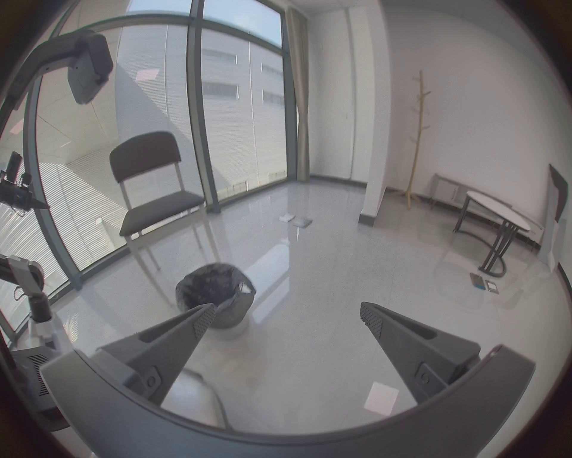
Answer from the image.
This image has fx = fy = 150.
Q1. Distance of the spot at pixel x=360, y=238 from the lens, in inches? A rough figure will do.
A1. Roughly 42 inches from the viewpoint.

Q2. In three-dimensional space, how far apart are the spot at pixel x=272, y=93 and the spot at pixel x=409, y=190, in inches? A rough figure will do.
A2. Roughly 89 inches.

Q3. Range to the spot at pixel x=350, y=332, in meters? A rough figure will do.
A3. The spot at pixel x=350, y=332 sits about 0.52 meters away.

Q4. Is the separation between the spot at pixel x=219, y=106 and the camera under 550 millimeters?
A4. No

